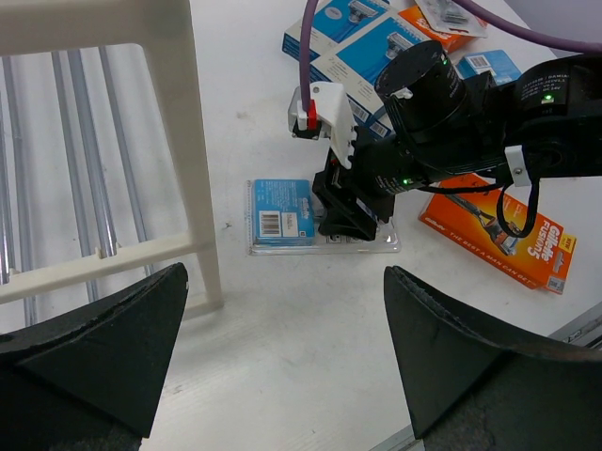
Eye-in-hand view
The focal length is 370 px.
Suppose you drive the end effector forward by 500mm. Would you still come up short of the orange box at (536, 258)? (Y/N)
N
Need the left-right offset of the orange box at (536, 258) wrt the fingertips. Give it in millimetres.
right: 309mm
